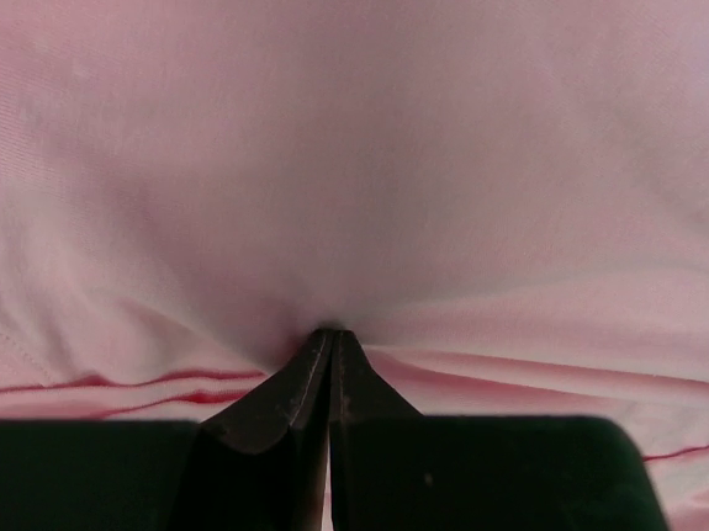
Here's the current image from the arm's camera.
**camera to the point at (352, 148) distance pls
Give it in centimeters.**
Estimated at 11.7 cm.

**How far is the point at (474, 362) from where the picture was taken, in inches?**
About 6.3 in.

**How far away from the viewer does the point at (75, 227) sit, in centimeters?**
About 12.0 cm from the camera.

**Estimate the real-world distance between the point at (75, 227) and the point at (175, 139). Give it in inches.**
About 1.4 in.

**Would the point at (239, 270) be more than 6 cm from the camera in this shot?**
Yes.

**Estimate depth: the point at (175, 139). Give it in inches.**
Roughly 4.4 in.

